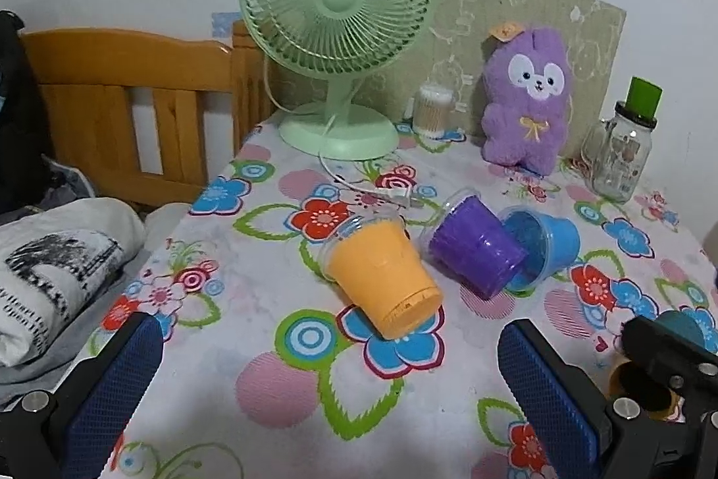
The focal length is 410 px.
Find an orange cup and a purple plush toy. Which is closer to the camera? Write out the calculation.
Orange cup: pixel (369, 255), depth ~ 28.5 cm
Purple plush toy: pixel (526, 74), depth ~ 51.0 cm
Comparison: 28.5 < 51.0
Closer to the camera: orange cup
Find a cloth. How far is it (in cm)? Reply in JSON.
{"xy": [0, 300], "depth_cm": 32.2}
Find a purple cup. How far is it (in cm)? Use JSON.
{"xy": [464, 238], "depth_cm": 31.8}
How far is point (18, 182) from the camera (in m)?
0.645
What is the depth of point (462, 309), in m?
0.319
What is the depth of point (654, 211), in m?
0.492
